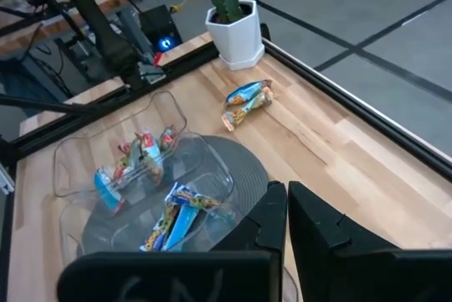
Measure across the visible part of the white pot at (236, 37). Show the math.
Physical size ≈ 12.6 cm
Edges: (212, 39), (259, 31)
Apparent size = √((259 - 212)² + (39 - 31)²) = 48 px
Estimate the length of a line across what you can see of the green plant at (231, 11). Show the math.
Physical size ≈ 6.3 cm
Edges: (217, 11), (242, 11)
Apparent size = 242 - 217 = 25 px
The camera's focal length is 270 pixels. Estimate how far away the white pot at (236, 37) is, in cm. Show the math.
Distance = focal length × physical size / apparent size = 270 × 12.6 / 48 = 70.9 cm
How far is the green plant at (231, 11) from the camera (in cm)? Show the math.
Distance = focal length × physical size / apparent size = 270 × 6.3 / 25 = 68.0 cm
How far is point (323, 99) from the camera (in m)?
0.62
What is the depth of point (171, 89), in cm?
77.7
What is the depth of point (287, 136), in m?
0.57
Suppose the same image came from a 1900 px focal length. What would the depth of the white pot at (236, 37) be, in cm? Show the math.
Distance = focal length × physical size / apparent size = 1900 × 12.6 / 48 = 498.8 cm
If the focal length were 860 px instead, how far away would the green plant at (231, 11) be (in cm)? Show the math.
Distance = focal length × physical size / apparent size = 860 × 6.3 / 25 = 216.7 cm
